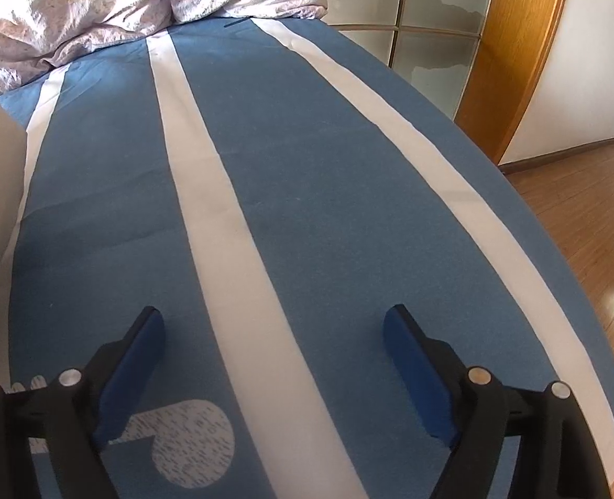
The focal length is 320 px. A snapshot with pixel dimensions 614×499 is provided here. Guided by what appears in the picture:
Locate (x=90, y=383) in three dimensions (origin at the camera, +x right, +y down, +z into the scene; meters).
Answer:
(-0.053, 0.036, 0.062)

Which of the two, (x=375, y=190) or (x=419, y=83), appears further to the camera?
(x=419, y=83)

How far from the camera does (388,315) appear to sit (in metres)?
0.112

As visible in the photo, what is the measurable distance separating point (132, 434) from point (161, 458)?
0.014 m

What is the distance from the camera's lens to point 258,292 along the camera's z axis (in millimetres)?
125

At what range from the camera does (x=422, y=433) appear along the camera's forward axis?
9.7 cm

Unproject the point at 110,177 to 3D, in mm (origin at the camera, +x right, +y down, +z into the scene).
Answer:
(-112, -40, 155)

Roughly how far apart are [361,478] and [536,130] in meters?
1.680

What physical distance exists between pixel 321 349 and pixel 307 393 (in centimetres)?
1.7

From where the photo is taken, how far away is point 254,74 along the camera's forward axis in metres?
0.228

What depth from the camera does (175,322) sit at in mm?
114

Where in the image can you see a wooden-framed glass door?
(527,17)

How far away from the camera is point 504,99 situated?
3.197 ft

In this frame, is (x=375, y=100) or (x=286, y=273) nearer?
(x=286, y=273)

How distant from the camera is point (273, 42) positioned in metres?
0.273

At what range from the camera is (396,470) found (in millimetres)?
89

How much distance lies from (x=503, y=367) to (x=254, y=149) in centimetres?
16.8

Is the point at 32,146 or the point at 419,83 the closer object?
the point at 32,146
